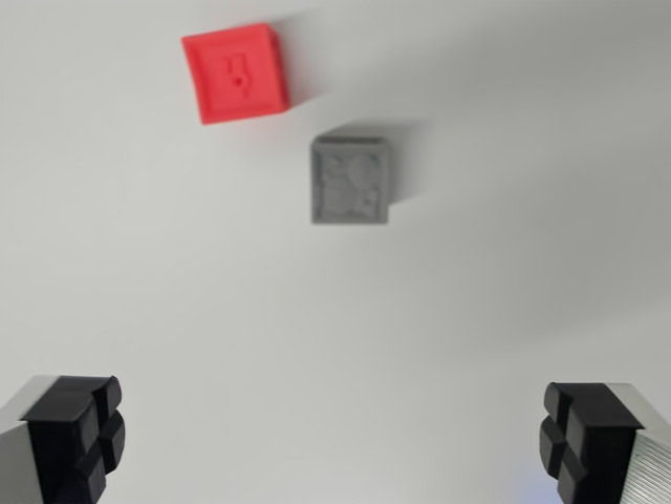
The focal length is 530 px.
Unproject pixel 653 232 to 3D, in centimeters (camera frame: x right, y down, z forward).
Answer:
(24.1, -1.6, 41.6)

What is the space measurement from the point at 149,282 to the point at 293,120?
17.7cm

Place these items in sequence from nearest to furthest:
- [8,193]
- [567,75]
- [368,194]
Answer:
[368,194], [567,75], [8,193]

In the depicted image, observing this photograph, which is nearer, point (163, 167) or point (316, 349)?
point (163, 167)

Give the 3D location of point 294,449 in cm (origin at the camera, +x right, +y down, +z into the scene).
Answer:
(-4.5, 17.6, 47.9)

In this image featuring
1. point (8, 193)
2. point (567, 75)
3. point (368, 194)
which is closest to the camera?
point (368, 194)

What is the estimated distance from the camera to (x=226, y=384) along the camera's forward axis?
1.514 feet

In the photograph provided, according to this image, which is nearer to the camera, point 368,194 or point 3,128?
point 368,194

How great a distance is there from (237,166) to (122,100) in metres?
0.095

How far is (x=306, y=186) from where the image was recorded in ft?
1.347

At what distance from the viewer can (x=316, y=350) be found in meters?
0.451

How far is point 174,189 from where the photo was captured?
413 mm

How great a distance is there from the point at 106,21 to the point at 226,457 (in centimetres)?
36.8

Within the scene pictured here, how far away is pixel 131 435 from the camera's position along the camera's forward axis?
0.476m

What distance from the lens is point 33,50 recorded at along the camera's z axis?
0.383 m

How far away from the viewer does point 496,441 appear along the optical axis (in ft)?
1.554

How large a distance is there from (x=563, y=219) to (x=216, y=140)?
274 millimetres

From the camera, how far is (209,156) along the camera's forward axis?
0.405 m

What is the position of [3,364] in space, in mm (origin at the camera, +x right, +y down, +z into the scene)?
(-292, 95, 458)

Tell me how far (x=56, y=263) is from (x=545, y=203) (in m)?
0.391

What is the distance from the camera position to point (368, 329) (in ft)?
1.460

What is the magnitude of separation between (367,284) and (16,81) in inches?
11.90

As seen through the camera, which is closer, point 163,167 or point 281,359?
point 163,167
